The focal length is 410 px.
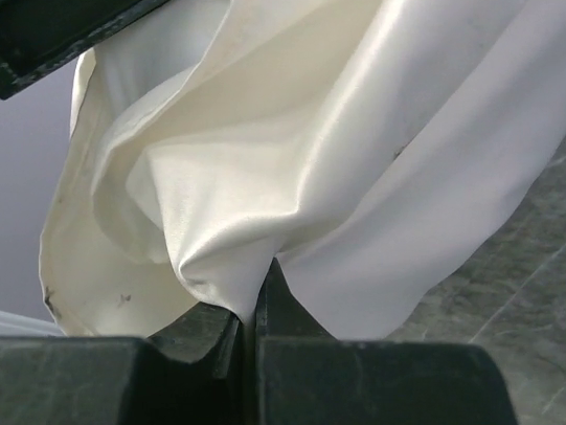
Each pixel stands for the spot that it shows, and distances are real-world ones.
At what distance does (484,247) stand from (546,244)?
0.054 metres

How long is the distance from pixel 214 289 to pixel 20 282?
735mm

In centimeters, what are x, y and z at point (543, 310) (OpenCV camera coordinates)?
(23.5, 8.8, 37.4)

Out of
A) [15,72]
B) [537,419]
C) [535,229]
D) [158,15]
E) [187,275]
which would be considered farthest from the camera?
[535,229]

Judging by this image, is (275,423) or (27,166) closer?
(275,423)

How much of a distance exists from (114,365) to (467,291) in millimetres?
441

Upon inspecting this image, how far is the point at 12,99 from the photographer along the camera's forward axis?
633mm

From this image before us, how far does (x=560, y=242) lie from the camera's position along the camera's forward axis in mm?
390

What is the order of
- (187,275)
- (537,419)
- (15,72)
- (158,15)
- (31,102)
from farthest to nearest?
(31,102)
(537,419)
(158,15)
(15,72)
(187,275)

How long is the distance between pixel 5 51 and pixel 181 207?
0.077 meters

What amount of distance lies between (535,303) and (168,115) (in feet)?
1.241

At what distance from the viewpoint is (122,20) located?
14.5 cm

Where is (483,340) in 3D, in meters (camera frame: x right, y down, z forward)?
(0.190, 0.122, 0.391)

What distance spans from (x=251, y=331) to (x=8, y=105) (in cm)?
71.9

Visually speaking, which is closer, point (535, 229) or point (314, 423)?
point (314, 423)

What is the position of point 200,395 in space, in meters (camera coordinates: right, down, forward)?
(-0.010, 0.022, 0.049)

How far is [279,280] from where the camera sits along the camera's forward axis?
0.118 meters

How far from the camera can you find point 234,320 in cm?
8.9

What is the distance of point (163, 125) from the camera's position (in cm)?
14.6

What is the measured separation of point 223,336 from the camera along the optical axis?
0.079 m

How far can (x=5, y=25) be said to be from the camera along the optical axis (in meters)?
0.128

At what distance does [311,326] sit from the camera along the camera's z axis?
0.281 feet

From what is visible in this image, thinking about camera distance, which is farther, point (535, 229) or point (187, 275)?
point (535, 229)
